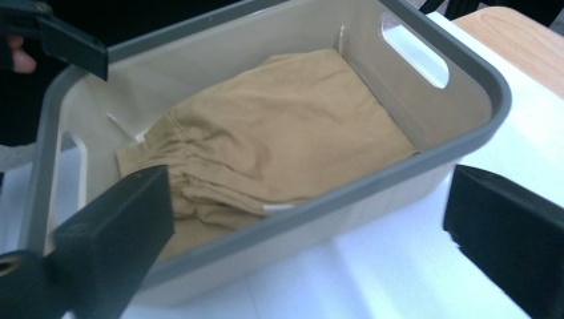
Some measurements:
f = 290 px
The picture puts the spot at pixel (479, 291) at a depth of 17.7 centimeters.
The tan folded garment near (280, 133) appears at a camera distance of 23.6 centimeters.
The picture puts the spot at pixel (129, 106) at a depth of 26.3 centimeters.
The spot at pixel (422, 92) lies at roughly 21.5 centimeters from the camera.
